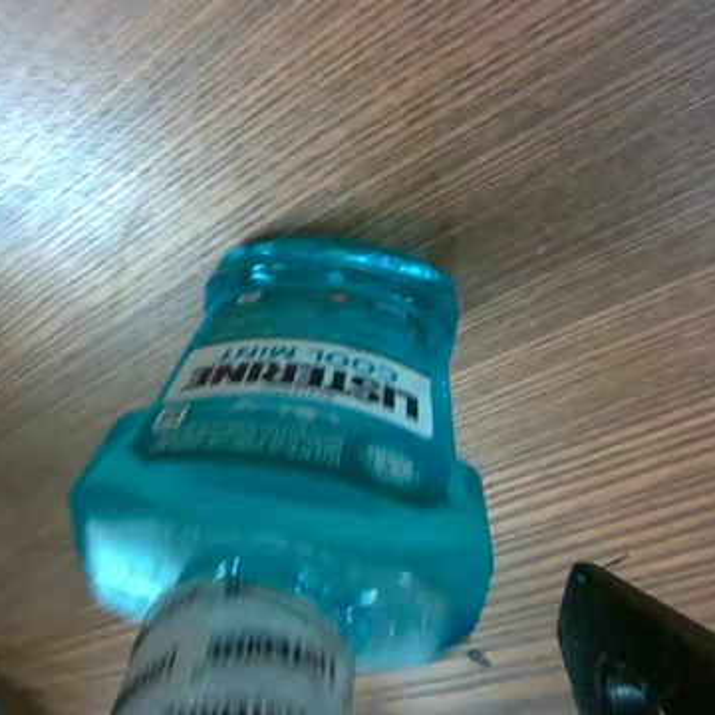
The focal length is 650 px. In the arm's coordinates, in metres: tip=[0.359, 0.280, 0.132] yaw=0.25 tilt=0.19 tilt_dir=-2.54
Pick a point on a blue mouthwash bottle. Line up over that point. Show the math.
Blue mouthwash bottle: at (283, 517)
Spot straight below the gripper: (268, 593)
Offset right in the image ≈ 0.000 m
Offset up in the image ≈ 0.007 m
Image right, in the arm's axes = (cos(yaw), sin(yaw)) = (cos(0.25), sin(0.25)) = (0.969, 0.247)
Image up, in the arm's axes = (-sin(yaw), cos(yaw)) = (-0.247, 0.969)
Move = offset right × image right + offset up × image up = 0.000 × (0.969, 0.247) + 0.007 × (-0.247, 0.969) = (-0.002, 0.007) m
Goal = tip + move = (0.359, 0.280) + (-0.002, 0.007) = (0.357, 0.287) m
Length of the move = √((-0.002)² + 0.007²) = 0.007 m
Lined up before moving (within 0.02 m)? 0.007 < 0.02, so yes
